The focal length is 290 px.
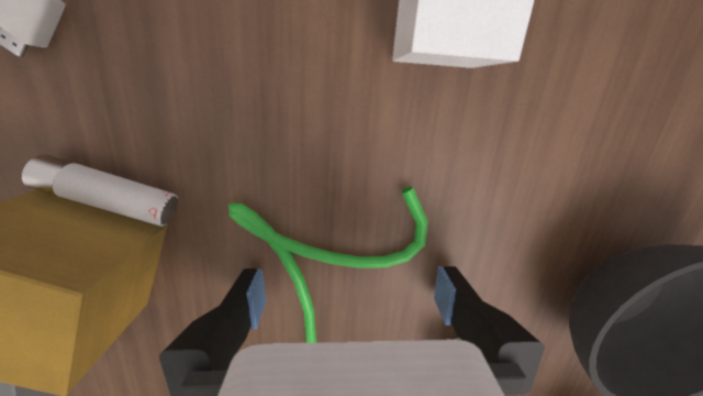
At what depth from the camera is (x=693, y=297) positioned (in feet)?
0.480

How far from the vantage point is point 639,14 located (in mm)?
110

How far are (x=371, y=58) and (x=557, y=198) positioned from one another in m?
0.108

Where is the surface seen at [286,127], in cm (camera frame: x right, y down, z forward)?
(-2.7, -2.9, 11.9)

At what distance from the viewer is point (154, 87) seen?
11.1 cm

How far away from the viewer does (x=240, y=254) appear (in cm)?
14.0

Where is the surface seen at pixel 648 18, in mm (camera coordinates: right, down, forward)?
(114, -69, 110)

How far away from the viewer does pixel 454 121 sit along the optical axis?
121 millimetres

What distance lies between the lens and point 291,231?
0.136 metres

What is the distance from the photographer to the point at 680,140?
12.8 centimetres

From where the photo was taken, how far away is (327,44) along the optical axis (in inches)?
4.28

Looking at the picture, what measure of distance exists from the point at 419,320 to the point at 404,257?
0.152 feet
